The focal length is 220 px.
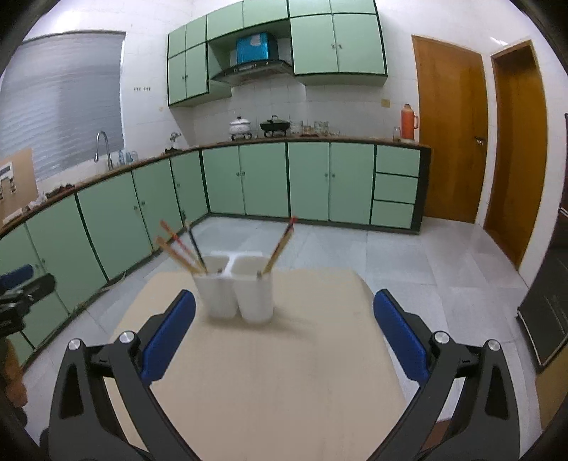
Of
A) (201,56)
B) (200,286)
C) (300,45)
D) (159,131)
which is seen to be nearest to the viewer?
(200,286)

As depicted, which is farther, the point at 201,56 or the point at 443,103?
the point at 201,56

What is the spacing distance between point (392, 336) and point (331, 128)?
2285mm

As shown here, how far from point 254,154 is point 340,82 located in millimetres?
1113

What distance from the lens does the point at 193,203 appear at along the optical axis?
6.780ft

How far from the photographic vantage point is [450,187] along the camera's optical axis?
1835mm

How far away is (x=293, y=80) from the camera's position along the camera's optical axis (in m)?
1.911

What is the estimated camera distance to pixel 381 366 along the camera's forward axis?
0.293 meters

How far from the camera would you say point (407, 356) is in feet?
0.252

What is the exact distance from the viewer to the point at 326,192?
5.968ft

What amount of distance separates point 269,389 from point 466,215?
2.693 m

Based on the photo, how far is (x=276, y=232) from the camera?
192.5 cm

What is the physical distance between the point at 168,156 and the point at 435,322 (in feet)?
7.540

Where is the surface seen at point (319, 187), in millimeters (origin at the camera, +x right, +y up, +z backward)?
(292, 388, -1818)

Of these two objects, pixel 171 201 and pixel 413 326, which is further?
pixel 171 201

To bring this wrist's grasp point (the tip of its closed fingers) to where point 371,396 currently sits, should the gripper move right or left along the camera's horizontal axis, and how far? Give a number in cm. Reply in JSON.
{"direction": "right", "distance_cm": 13.2}

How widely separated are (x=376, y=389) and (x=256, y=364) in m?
0.205

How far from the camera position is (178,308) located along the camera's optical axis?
0.097m

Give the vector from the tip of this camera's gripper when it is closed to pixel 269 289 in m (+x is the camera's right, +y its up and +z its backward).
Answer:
(-0.031, -0.067, -0.261)

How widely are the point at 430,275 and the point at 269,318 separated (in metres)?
1.295

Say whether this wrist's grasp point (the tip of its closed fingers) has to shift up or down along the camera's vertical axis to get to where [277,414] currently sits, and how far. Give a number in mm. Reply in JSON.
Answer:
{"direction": "down", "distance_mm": 229}

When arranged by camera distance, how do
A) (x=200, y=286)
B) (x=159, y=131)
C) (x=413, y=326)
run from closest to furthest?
(x=413, y=326)
(x=200, y=286)
(x=159, y=131)

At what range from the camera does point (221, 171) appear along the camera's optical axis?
2065 millimetres

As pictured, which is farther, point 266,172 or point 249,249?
point 266,172

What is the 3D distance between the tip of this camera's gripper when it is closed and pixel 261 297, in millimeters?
269

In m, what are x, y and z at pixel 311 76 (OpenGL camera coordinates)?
(0.231, 1.361, -1.539)

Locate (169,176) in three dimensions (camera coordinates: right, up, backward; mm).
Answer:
(-1031, 495, -1694)
